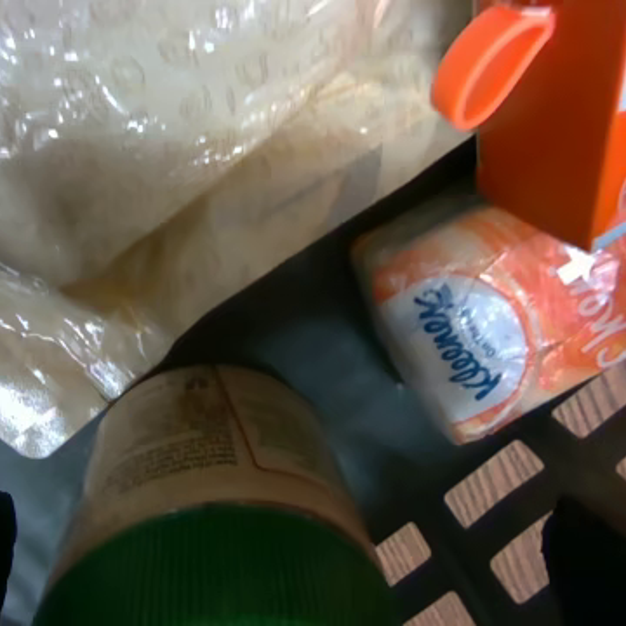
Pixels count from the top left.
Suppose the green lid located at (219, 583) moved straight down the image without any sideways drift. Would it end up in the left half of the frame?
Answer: yes
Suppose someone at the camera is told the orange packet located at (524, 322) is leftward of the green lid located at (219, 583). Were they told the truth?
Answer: no
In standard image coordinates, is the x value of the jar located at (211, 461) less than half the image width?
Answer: yes
